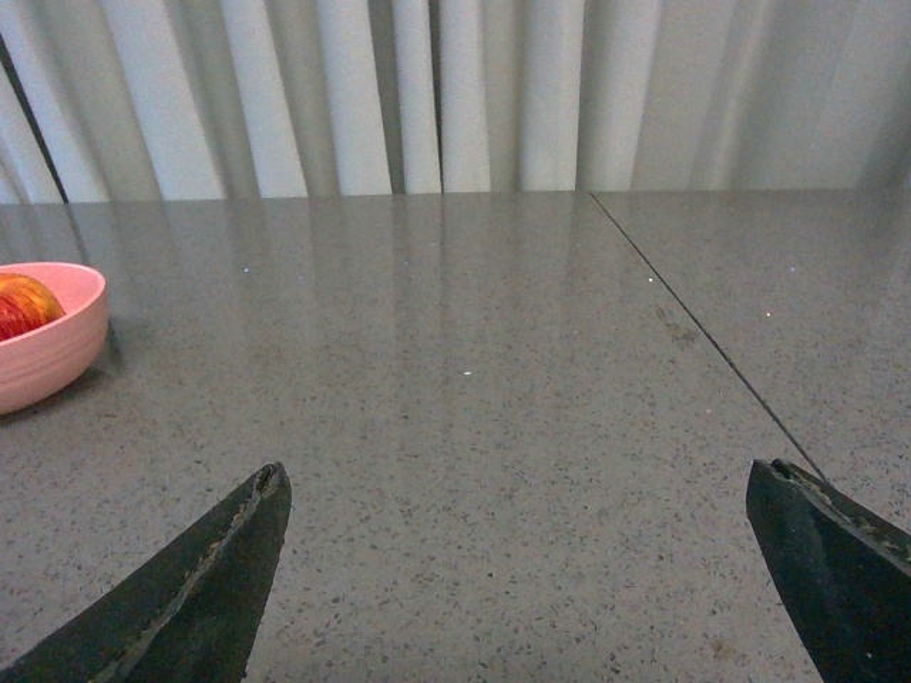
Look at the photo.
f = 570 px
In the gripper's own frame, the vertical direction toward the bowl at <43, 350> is down.
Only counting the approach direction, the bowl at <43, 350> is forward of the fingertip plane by 0.178 m.
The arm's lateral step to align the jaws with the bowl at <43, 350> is 0.226 m to the left.
